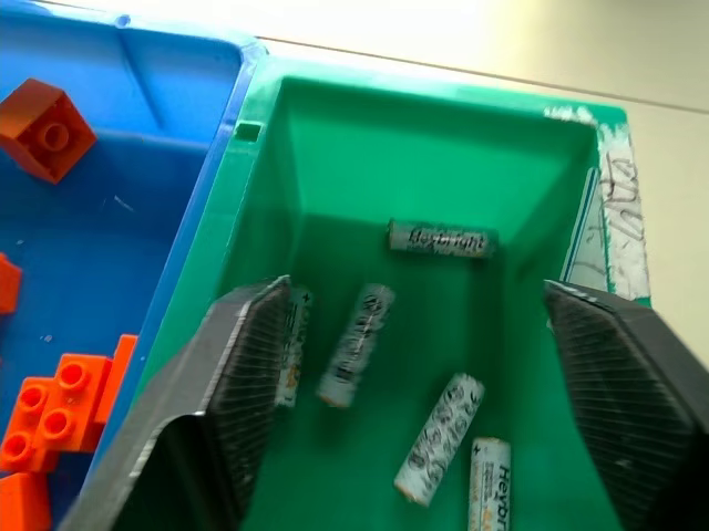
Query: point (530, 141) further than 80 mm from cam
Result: Yes.
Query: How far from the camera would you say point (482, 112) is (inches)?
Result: 5.6 in.
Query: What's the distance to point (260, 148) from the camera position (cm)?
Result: 13.4 cm.
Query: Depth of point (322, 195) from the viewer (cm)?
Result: 19.6 cm.
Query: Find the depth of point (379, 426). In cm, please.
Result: 17.2 cm.
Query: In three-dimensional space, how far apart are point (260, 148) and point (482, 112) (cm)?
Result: 7.2 cm.
